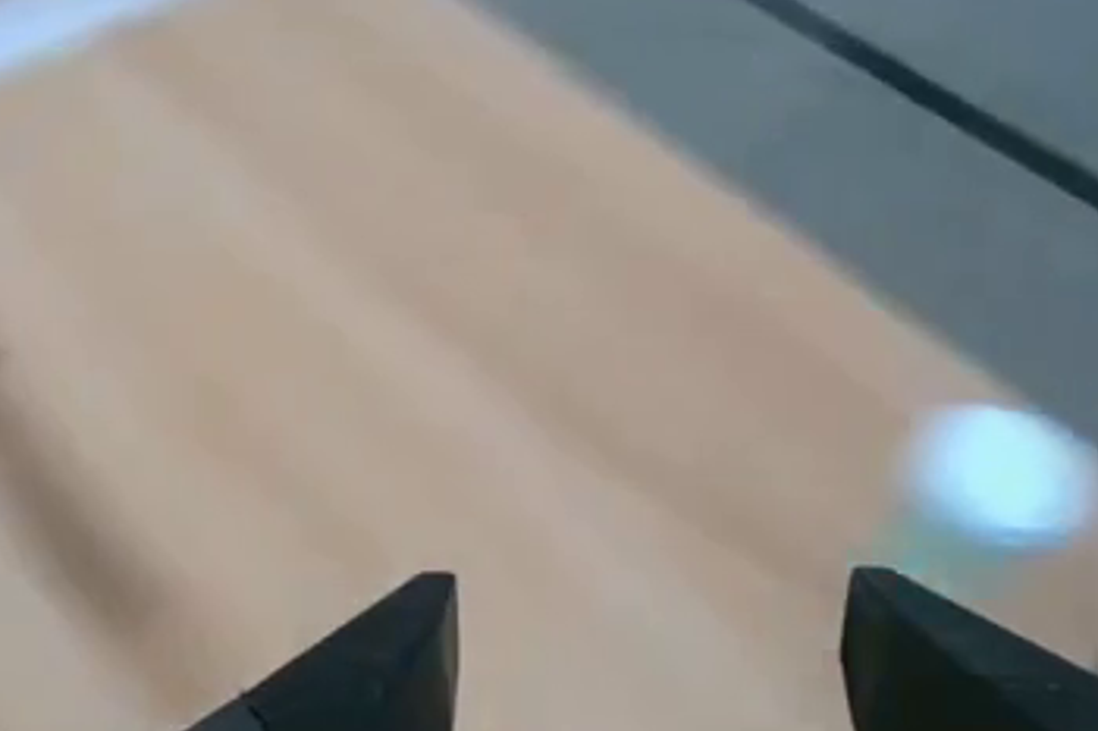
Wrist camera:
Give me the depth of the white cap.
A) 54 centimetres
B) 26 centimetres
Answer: B
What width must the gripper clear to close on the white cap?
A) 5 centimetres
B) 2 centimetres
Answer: A
